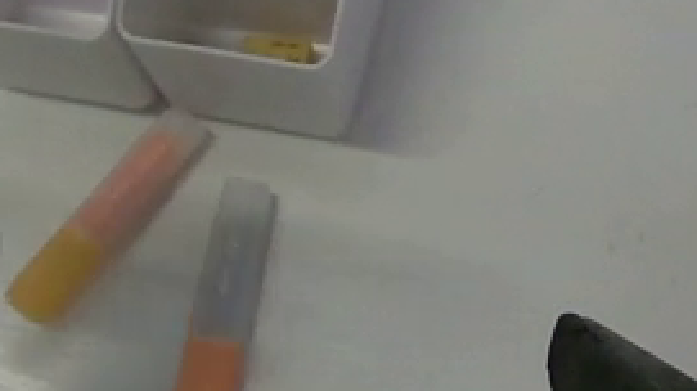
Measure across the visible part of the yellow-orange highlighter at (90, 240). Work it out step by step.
Physical span ≈ 11.5 cm
Edges: (25, 314), (196, 122)
Span in the image = √((196 − 25)² + (314 − 122)²) = 257 px
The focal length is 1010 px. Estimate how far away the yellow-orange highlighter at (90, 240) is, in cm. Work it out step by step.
Distance = focal length × physical span / span in the image = 1010 × 11.5 / 257 = 45.2 cm
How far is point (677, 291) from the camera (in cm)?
41.4
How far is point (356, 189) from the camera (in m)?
0.45
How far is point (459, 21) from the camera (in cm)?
47.4
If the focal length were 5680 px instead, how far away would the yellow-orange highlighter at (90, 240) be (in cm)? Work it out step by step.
Distance = focal length × physical span / span in the image = 5680 × 11.5 / 257 = 254.2 cm
